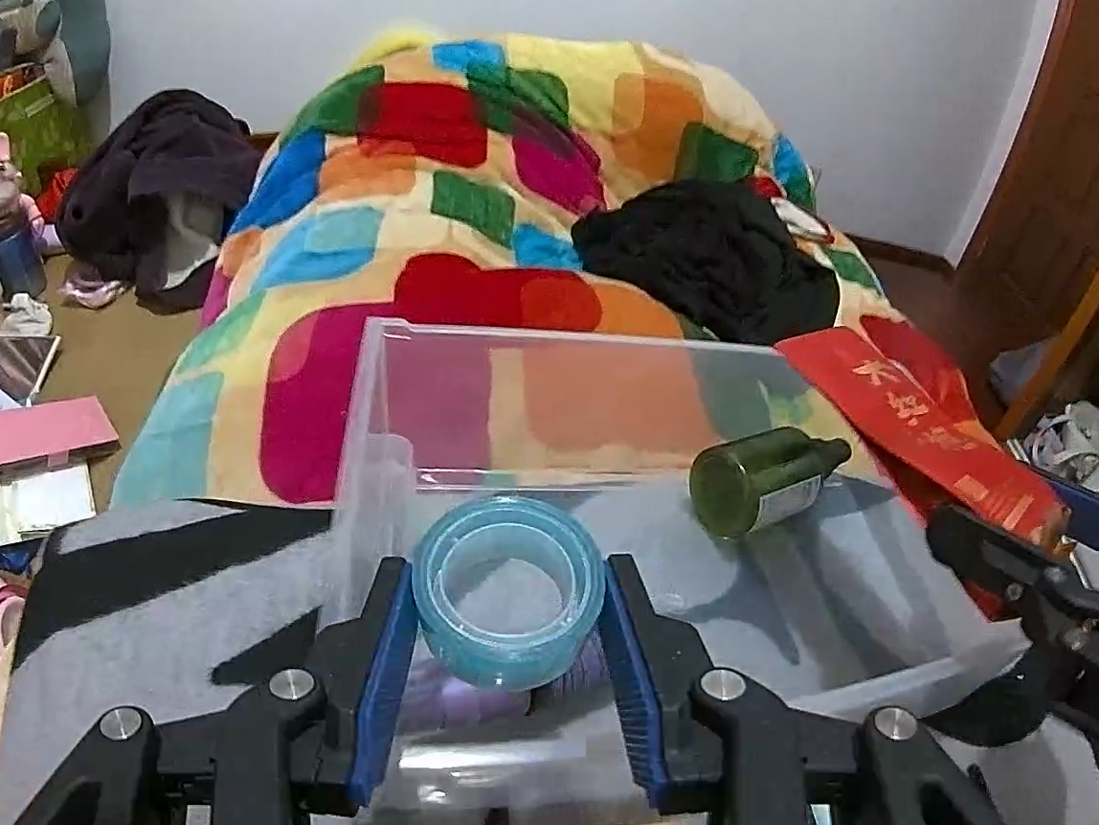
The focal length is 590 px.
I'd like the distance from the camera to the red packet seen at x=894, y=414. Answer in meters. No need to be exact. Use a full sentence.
Relative to the camera, the red packet seen at x=894, y=414 sits at a depth of 0.17 meters.
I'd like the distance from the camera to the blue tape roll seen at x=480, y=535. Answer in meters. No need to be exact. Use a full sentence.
Relative to the camera, the blue tape roll seen at x=480, y=535 sits at a depth of 0.12 meters.
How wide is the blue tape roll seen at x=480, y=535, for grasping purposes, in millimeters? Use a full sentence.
The real width of the blue tape roll seen at x=480, y=535 is roughly 36 millimeters.
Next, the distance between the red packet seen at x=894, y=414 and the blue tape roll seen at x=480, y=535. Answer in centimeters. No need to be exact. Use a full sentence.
A straight line from the red packet seen at x=894, y=414 to the blue tape roll seen at x=480, y=535 would be 15 centimeters long.
